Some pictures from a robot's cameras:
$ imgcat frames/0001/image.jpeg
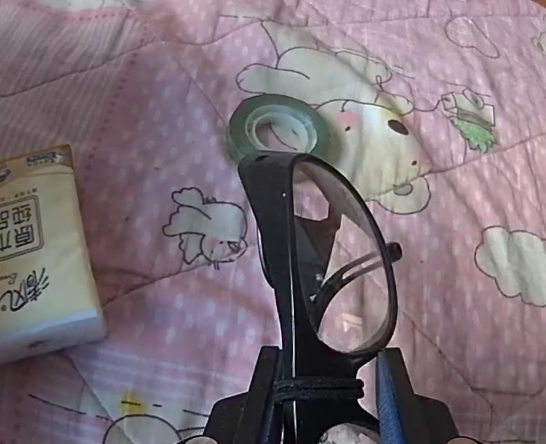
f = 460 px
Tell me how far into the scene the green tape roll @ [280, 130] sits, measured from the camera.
About 0.22m.

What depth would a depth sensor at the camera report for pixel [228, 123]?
About 0.21m.

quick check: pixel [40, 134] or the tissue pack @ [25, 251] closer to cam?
The tissue pack @ [25, 251].

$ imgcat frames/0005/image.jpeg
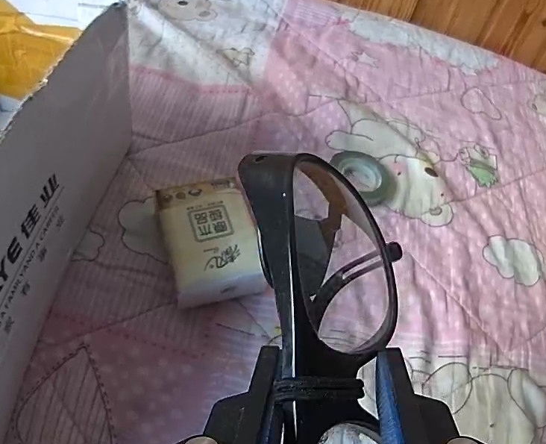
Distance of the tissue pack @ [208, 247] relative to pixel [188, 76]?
About 0.19m.

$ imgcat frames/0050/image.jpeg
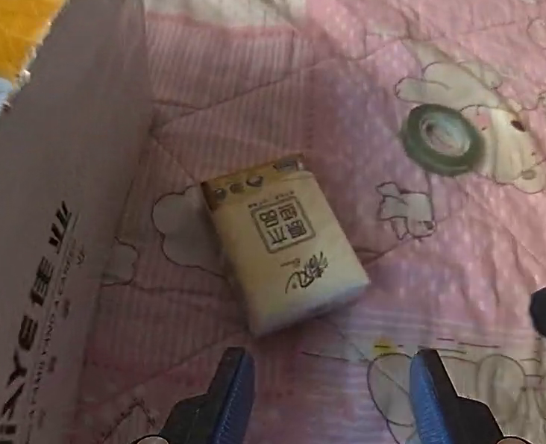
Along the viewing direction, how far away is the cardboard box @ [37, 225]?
About 0.13m.

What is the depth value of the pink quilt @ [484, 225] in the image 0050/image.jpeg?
About 0.24m.

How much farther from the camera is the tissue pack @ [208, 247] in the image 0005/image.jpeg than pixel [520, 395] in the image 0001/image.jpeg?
0.08m.

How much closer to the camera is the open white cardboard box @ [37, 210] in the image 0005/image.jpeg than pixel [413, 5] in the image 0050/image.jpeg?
0.13m.

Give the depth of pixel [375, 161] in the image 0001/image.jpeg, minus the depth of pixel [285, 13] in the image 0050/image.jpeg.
-0.08m.

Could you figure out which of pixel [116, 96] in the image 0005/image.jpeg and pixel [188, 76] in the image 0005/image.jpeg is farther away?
Pixel [188, 76] in the image 0005/image.jpeg.

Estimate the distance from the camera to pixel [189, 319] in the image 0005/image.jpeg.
About 0.26m.

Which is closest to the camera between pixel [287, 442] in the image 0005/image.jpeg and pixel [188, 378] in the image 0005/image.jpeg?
Pixel [287, 442] in the image 0005/image.jpeg.

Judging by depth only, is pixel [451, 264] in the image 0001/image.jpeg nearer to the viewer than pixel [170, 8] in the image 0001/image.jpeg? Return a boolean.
True

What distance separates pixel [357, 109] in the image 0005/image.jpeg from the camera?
About 0.38m.

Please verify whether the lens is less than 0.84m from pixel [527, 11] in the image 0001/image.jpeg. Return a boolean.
True

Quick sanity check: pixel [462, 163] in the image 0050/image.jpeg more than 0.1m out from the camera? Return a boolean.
True

